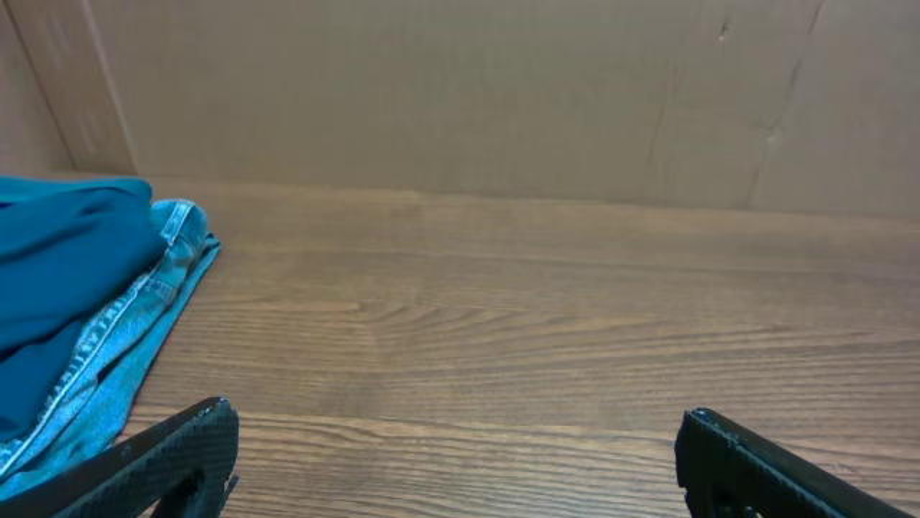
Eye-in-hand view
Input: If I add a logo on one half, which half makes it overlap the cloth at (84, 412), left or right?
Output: Left.
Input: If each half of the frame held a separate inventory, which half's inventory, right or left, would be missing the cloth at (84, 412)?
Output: Right.
